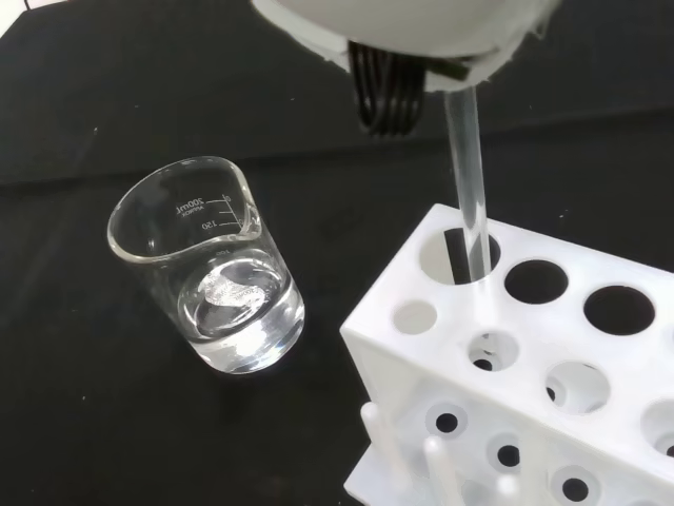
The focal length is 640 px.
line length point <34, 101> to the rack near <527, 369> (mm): 570
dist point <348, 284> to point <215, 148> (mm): 187
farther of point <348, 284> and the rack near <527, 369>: point <348, 284>
